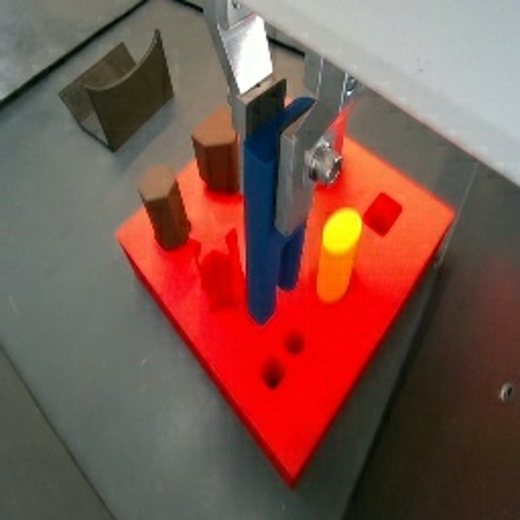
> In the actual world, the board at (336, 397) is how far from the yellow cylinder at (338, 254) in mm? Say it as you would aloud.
seventy-six millimetres
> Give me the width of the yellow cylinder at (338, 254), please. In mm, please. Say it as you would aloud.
twenty-five millimetres
